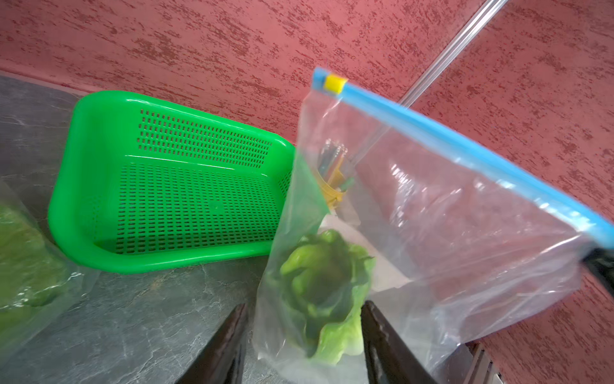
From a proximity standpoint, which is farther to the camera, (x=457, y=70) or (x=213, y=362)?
(x=457, y=70)

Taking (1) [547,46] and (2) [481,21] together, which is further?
(2) [481,21]

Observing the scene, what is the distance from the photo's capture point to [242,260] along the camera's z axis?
0.374m

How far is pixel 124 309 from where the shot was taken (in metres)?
0.253

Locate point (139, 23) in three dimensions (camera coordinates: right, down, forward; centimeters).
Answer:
(-28.6, -27.1, 37.4)

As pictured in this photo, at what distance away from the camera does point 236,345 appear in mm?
79

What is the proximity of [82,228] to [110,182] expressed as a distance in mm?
131

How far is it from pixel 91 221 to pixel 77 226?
66 mm

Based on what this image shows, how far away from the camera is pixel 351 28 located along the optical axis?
530 mm

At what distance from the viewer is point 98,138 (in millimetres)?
286

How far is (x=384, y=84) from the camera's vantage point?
730 mm

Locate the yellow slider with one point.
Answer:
(335, 83)

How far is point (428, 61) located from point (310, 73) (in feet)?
1.475

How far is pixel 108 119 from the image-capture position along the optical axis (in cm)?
30.5

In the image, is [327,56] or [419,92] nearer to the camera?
[327,56]

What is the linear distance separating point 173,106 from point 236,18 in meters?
0.212

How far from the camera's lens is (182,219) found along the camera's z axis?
0.351 m

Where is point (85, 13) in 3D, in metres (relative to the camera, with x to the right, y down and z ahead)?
(-0.347, -0.262, 0.340)
